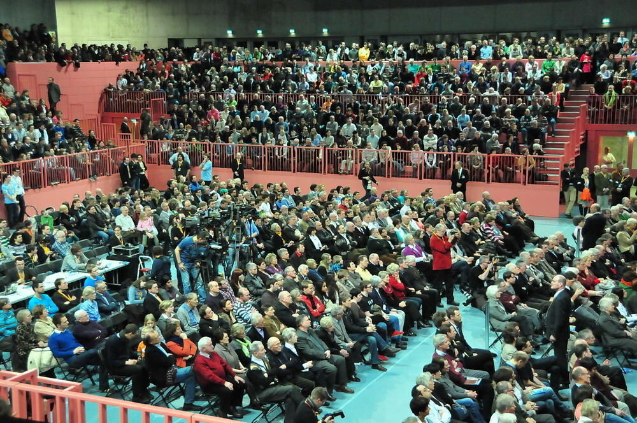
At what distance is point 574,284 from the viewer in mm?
11375

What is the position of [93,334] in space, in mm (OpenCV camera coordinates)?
(-3086, 1689, 10508)

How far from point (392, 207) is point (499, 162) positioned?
15.0 feet

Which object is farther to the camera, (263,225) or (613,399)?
(263,225)

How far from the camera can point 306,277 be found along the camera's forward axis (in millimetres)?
12828

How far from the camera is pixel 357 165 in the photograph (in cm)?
2419

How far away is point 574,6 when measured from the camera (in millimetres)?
32844

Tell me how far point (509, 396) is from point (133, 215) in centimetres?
1232

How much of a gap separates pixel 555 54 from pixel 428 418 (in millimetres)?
23773

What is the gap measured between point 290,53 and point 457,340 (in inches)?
982

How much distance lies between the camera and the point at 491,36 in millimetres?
34906

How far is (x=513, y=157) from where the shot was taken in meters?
22.1

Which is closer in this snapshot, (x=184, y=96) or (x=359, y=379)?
(x=359, y=379)

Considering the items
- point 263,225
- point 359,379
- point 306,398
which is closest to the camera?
point 306,398

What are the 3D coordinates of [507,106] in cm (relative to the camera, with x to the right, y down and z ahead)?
(615, -341, 2497)

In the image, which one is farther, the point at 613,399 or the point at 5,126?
the point at 5,126

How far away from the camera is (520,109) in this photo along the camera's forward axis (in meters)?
24.9

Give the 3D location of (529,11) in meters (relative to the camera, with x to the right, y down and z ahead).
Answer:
(9.30, -8.85, 33.88)

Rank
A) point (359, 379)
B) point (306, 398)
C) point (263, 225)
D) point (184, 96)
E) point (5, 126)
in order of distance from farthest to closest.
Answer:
point (184, 96) → point (5, 126) → point (263, 225) → point (359, 379) → point (306, 398)

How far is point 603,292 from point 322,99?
17.2 metres

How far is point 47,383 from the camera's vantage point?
7.30 metres

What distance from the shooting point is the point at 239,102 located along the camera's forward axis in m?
29.9

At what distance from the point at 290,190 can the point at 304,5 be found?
638 inches
